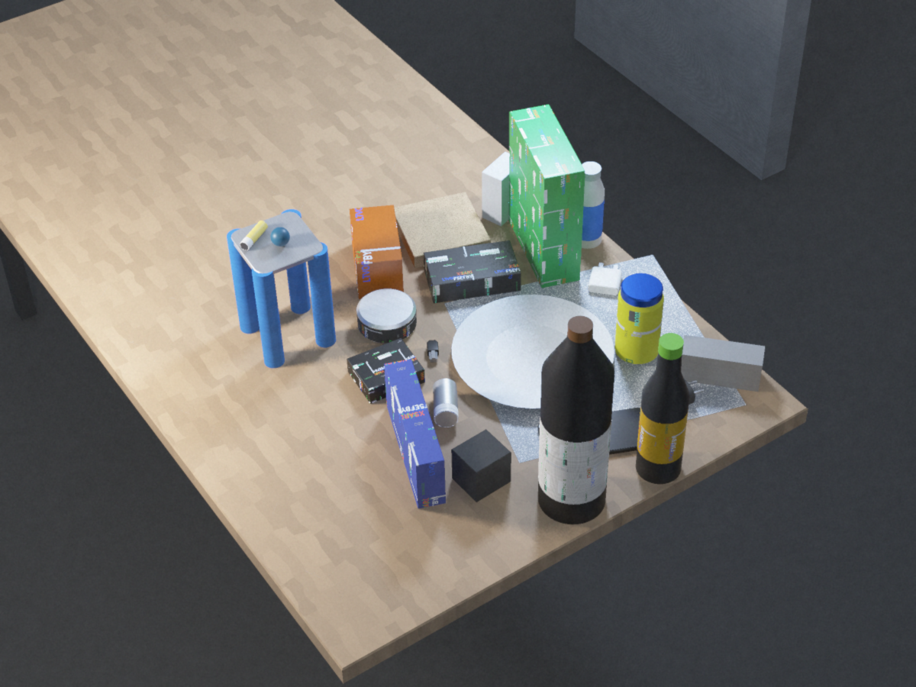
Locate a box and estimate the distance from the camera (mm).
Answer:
[439, 226], 2506 mm

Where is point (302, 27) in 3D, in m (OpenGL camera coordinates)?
(-0.275, 0.561, -2.939)

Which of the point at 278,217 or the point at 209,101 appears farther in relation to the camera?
the point at 209,101

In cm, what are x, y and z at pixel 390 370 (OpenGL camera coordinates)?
(-9.0, -3.6, -220.2)

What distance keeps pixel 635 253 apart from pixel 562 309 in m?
1.467

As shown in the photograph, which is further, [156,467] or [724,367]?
[156,467]

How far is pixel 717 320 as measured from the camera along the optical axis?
3656 millimetres

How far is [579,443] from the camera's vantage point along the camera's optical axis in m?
2.009

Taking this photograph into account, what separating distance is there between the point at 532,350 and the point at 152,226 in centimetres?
64.3

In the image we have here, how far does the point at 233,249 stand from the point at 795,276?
1833 millimetres

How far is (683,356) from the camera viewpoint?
89.18 inches

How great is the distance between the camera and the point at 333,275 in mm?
2466

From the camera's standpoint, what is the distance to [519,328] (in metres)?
2.371

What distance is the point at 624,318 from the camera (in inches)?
89.21

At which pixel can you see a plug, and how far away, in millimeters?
(433, 350), 2331 millimeters

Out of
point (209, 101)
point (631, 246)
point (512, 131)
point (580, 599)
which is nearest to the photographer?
point (512, 131)

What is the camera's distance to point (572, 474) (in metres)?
2.050

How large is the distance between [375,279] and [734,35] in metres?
1.753

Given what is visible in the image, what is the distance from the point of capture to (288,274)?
7.744ft
